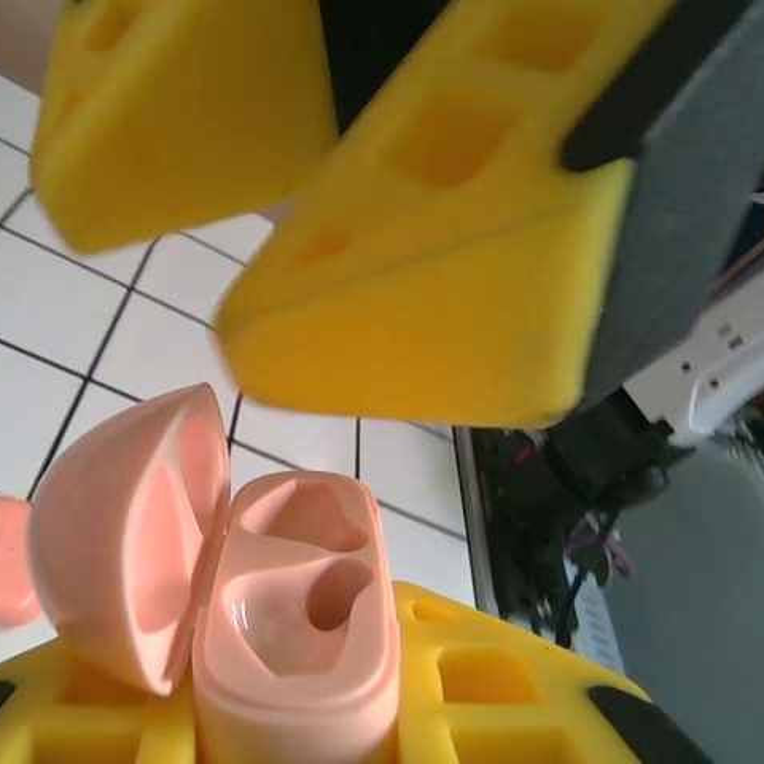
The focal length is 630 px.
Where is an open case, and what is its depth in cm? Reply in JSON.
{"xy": [295, 621], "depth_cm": 6.9}
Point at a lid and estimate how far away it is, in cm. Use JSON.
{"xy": [128, 541], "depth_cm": 5.6}
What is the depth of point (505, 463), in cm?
52.1
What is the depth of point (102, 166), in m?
0.090
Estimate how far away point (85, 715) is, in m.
0.059
